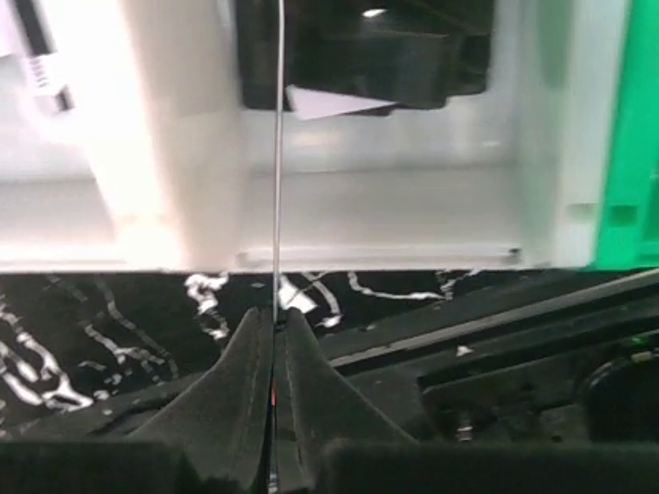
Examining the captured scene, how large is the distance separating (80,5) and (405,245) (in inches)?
4.98

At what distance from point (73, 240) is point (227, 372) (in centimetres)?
17.0

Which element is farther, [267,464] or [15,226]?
[15,226]

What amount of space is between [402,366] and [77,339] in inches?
6.49

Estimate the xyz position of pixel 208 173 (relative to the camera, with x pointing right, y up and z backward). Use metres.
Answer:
(-0.038, 0.023, -0.213)

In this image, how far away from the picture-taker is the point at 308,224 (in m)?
0.244

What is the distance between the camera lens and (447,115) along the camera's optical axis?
0.244m

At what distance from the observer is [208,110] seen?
212mm

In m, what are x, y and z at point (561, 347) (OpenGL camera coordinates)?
(0.101, -0.044, -0.311)

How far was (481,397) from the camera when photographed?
1.102ft

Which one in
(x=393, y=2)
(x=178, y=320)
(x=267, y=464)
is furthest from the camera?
(x=178, y=320)

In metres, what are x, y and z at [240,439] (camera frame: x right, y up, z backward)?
(-0.010, -0.022, -0.079)

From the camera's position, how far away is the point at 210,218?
0.216 m

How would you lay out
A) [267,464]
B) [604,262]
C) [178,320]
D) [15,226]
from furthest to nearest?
[178,320], [15,226], [604,262], [267,464]

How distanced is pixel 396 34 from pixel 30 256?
0.156m

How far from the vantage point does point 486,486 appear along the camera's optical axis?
0.033m

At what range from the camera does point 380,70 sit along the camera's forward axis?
0.227 metres

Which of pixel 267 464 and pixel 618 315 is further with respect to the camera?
pixel 618 315

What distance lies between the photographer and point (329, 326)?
32.0 centimetres

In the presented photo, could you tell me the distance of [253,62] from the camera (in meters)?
0.231

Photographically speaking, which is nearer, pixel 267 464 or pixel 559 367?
pixel 267 464

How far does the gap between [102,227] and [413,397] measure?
6.82 inches

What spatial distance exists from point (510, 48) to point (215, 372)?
16.6 cm
